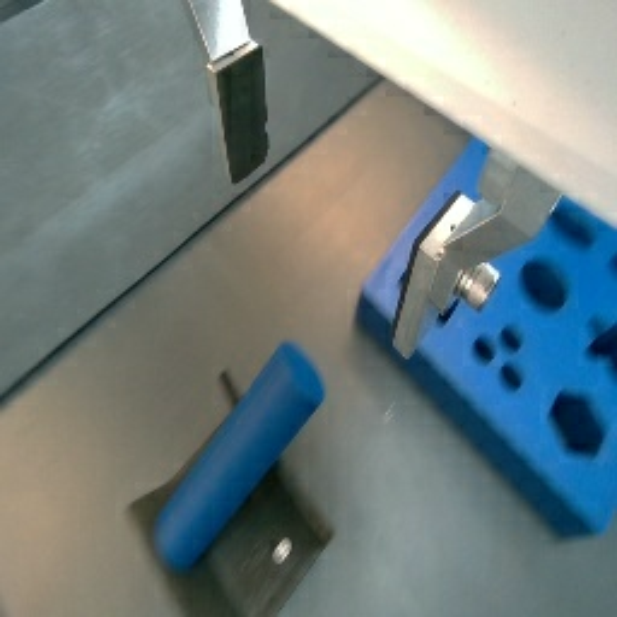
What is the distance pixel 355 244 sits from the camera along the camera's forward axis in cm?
42.1

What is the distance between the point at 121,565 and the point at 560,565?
362 mm

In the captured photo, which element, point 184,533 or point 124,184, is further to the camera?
point 124,184

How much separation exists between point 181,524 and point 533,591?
0.924 feet

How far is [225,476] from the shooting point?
253 mm

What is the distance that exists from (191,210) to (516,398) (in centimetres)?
34.4

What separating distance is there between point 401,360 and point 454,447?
0.246 feet

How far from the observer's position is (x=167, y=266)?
1.339 ft

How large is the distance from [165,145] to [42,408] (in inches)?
8.96

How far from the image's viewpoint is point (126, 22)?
367 mm

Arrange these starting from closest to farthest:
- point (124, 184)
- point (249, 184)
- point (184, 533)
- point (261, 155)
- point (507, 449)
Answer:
point (261, 155), point (184, 533), point (507, 449), point (124, 184), point (249, 184)

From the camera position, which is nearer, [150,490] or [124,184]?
[150,490]

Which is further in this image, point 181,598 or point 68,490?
point 68,490

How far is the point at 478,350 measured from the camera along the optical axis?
1.102 ft

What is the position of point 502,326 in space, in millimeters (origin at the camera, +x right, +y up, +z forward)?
(177, -12, 330)

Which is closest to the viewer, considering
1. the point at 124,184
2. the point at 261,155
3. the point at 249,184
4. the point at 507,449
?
the point at 261,155

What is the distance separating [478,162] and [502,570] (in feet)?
0.966

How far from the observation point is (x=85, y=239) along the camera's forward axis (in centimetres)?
36.8

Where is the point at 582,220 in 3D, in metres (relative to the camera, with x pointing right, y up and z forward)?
(0.281, 0.066, 0.373)

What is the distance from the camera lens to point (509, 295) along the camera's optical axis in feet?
1.120

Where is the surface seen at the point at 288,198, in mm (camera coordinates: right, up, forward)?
(-16, 97, 443)

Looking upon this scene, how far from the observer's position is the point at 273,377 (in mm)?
239

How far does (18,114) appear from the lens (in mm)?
335
